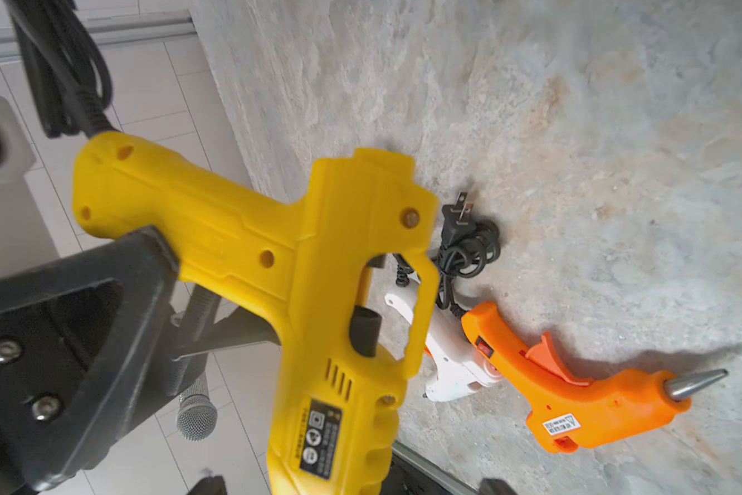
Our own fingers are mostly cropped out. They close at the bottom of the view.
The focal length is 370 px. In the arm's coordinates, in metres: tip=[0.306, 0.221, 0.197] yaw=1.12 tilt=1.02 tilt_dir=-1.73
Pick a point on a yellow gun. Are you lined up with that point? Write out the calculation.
Yellow gun: pixel (278, 256)
Spot straight below the gripper: (696, 247)
Offset right in the image ~ -0.053 m
Offset up in the image ~ 0.033 m (as if seen from straight overhead; perspective puts the point's pixel below the landing spot)
Image right, in the arm's axes = (cos(yaw), sin(yaw)) = (cos(1.12), sin(1.12)) = (0.436, 0.900)
Image up, in the arm's axes = (-sin(yaw), cos(yaw)) = (-0.900, 0.436)
Move = offset right * image right + offset up * image up = -0.053 * (0.436, 0.900) + 0.033 * (-0.900, 0.436) = (-0.053, -0.033) m
New position = tip + move = (0.306, 0.221) + (-0.053, -0.033) = (0.253, 0.188) m
Length of the move = sqrt((-0.053)**2 + (-0.033)**2) = 0.062 m
Lined up (within 0.02 m)? 0.062 >= 0.02, so no
